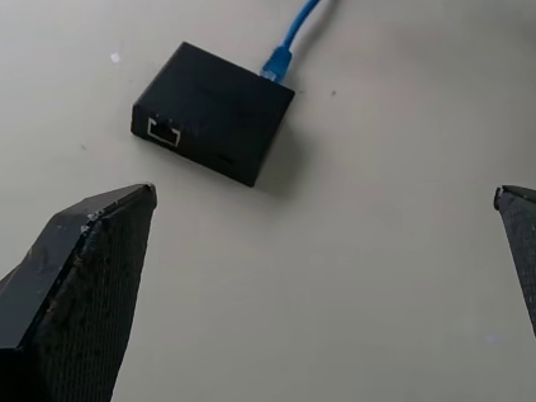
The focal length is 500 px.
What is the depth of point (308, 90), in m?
0.242
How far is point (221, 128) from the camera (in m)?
0.201
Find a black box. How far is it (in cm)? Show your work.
Pixel: (205, 108)
Edge pixels: (150, 84), (273, 139)
Span in pixels = sqrt((273 - 150)^2 + (139 - 84)^2) = 135 px
True span ≈ 5.4 cm
Distance = focal length * true span / span in pixels = 500 * 5.4 / 135 = 20.0 cm
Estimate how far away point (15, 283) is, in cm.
6.5
